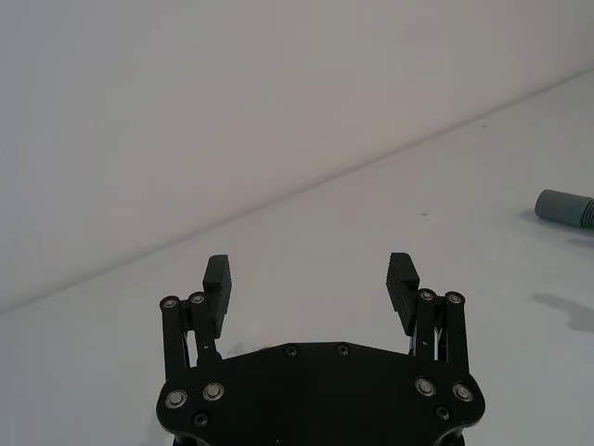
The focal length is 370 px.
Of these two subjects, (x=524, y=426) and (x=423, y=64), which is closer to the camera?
(x=524, y=426)

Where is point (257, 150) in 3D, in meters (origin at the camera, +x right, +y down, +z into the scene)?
(-0.048, -0.092, 0.460)

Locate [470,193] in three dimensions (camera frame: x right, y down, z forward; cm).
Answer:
(20.3, -3.6, 42.4)

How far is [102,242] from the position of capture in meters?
0.418

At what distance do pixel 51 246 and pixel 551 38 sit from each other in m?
0.842

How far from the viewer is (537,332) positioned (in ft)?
0.834

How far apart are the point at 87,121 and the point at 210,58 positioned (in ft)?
0.456

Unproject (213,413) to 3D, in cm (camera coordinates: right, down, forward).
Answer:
(-2.2, 5.1, 9.7)

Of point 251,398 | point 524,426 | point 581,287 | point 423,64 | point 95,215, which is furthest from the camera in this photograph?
point 423,64

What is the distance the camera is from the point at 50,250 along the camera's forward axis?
0.396 meters

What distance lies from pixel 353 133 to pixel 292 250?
0.220 m

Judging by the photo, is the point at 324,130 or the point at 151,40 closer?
the point at 151,40

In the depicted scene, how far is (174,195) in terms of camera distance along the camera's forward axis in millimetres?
433

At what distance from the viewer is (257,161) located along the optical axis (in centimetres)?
46.6

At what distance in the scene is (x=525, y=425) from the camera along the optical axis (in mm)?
202

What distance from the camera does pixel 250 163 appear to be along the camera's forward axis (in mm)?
463

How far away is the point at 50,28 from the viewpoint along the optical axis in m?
0.315

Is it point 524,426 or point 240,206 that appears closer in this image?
point 524,426

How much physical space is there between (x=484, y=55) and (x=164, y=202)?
0.540 metres

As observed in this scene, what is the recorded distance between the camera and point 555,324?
25.7 centimetres

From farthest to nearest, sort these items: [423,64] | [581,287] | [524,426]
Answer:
[423,64], [581,287], [524,426]

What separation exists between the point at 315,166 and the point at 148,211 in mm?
227

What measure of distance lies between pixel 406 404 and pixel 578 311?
24.3cm
